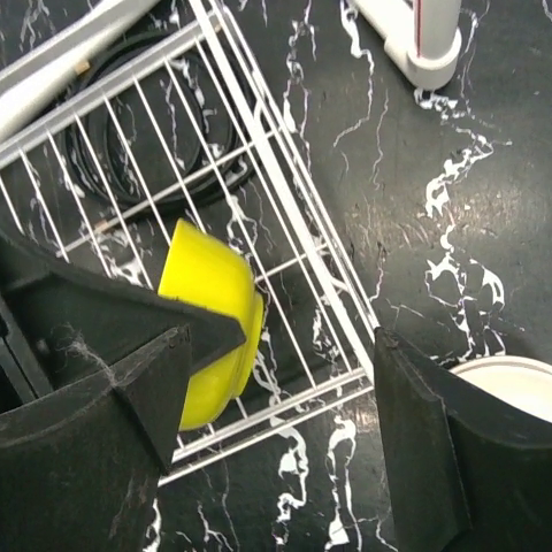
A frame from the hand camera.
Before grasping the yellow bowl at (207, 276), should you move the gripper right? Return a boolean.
false
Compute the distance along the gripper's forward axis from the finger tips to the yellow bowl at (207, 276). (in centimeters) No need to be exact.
approximately 7 cm
